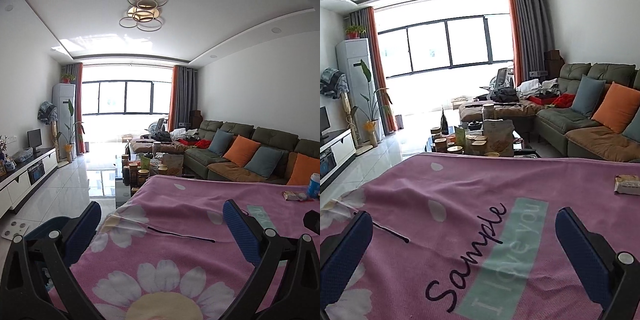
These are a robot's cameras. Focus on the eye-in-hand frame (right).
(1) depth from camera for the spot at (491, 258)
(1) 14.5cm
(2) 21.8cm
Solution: 2
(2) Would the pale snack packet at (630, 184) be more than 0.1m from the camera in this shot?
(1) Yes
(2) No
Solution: 1
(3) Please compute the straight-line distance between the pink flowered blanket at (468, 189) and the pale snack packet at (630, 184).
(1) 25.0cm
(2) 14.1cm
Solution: 1
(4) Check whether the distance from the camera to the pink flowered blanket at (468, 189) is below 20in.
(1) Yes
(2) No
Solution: 1
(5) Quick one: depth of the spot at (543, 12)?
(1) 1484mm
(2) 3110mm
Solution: 2
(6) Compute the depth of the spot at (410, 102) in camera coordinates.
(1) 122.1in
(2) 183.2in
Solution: 2
